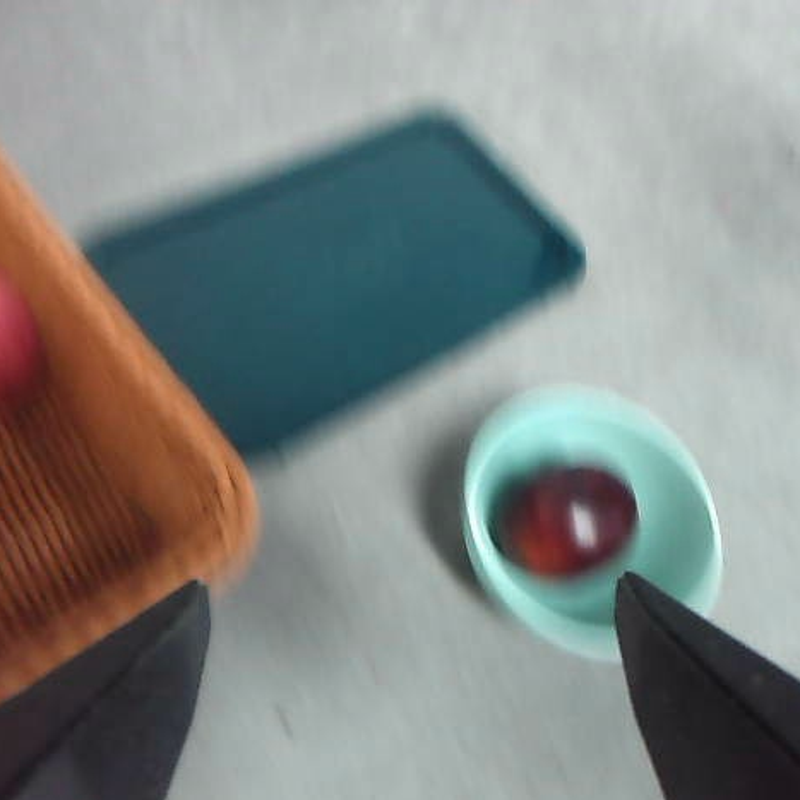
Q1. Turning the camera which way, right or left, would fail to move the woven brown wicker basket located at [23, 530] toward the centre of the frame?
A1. Right

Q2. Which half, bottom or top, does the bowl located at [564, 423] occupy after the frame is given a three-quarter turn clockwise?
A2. Top

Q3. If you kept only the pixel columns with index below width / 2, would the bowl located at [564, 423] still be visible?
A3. No

